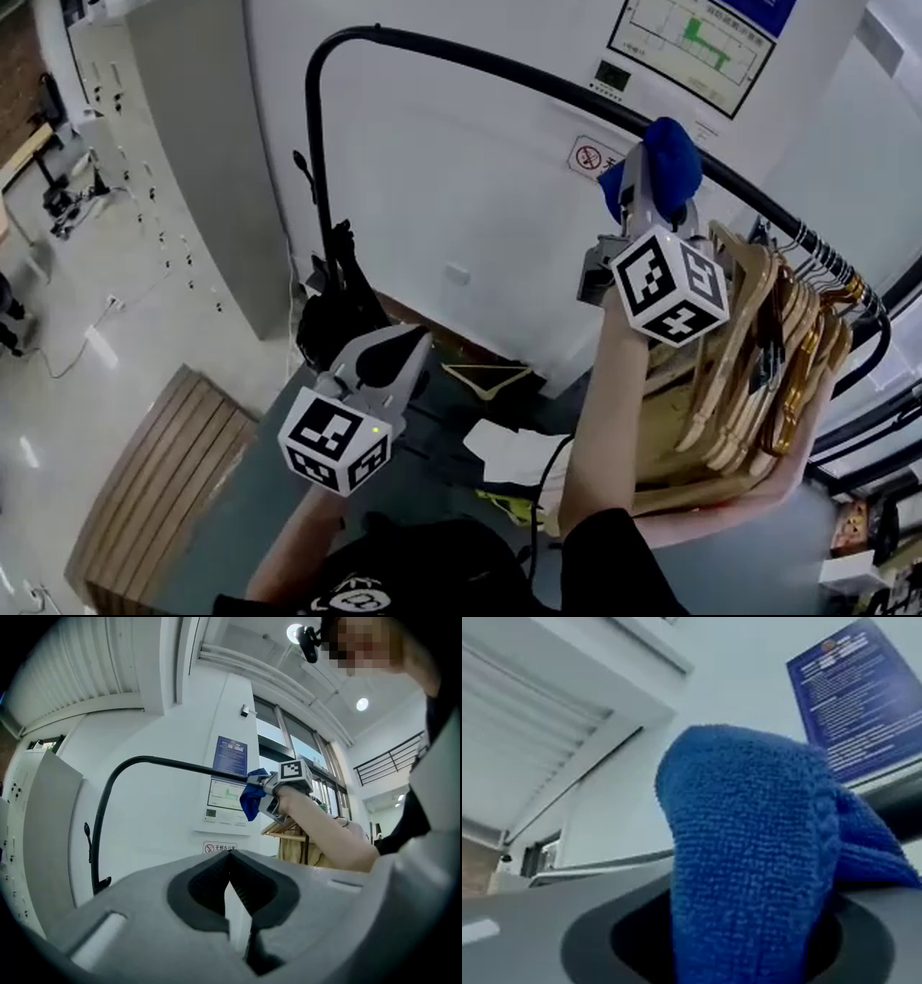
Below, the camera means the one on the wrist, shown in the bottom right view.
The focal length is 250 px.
how far behind the blue cloth at pixel x=744, y=857, depth-wise, is the spot at x=612, y=803? (in centimeters) Digits only.
Answer:
136.7
The spot at x=837, y=703 or the spot at x=800, y=865: which one is farther away from the camera?
Answer:
spot at x=837, y=703
How far does the spot at x=623, y=710 lie from the point of view of this shot? (in centimeters) Digits only.
Answer:
120.3
Estimate depth: the spot at x=850, y=627. (in centimeters) Digits only.
Answer:
51.3
Depth reading at the spot at x=865, y=720? (in centimeters) Digits only.
Answer:
45.3
